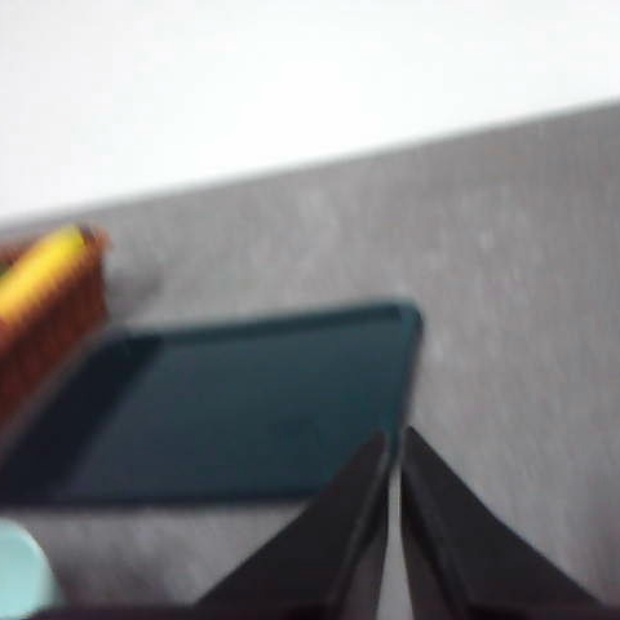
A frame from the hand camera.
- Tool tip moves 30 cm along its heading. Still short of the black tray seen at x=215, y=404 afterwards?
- no
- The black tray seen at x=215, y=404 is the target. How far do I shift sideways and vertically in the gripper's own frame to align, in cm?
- left 11.2 cm, down 11.9 cm
